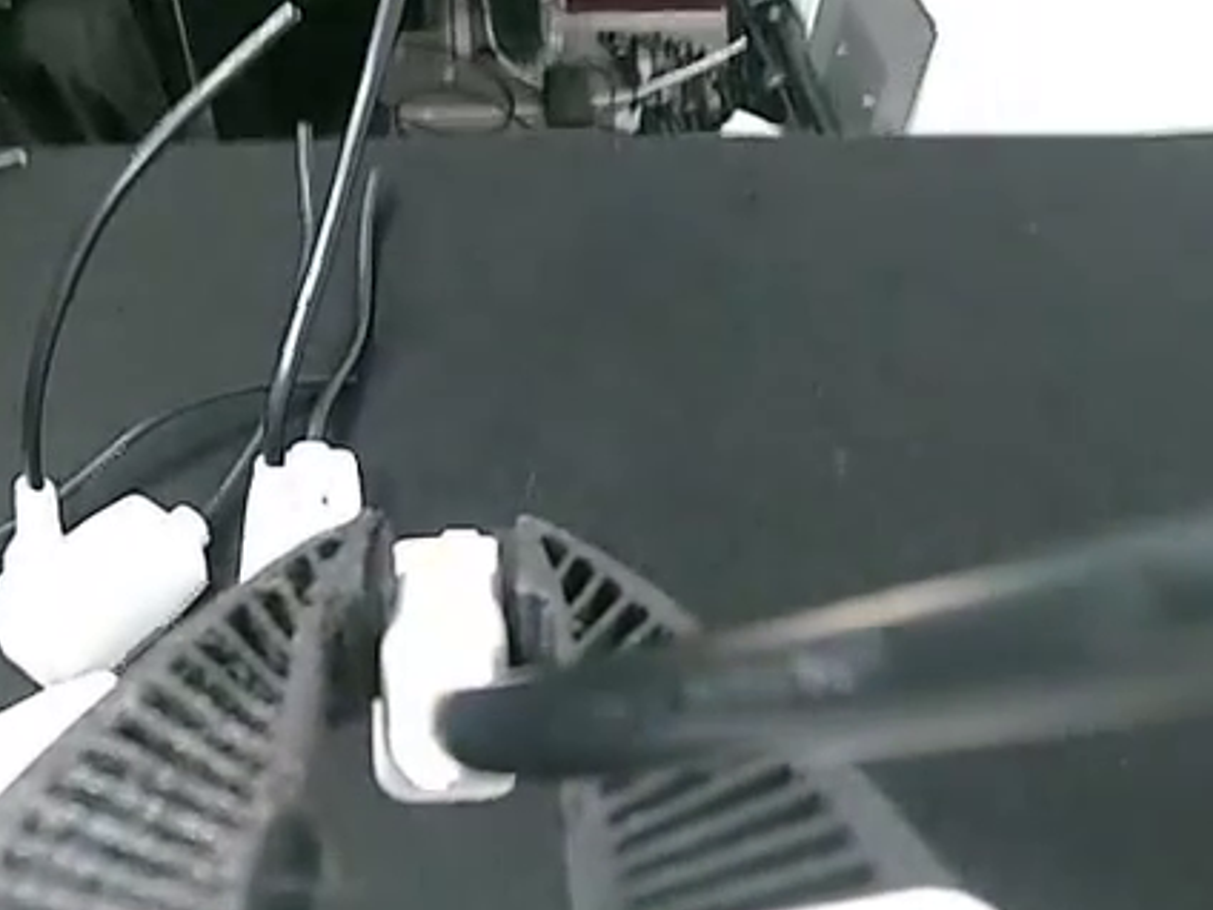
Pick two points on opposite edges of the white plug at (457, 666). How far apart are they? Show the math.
Physical size ~ 1.2 cm
Opposite edges: (380, 670), (509, 664)
Size in pixels = sqrt((509 - 380)**2 + (670 - 664)**2) = 129 px
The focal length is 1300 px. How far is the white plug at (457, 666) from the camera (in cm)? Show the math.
Depth = focal length * physical size / size in pixels = 1300 * 1.2 / 129 = 12.1 cm
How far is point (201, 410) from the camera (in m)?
0.376
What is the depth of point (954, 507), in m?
0.358
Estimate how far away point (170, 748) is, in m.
0.091
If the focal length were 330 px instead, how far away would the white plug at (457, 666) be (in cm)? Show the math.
Depth = focal length * physical size / size in pixels = 330 * 1.2 / 129 = 3.1 cm
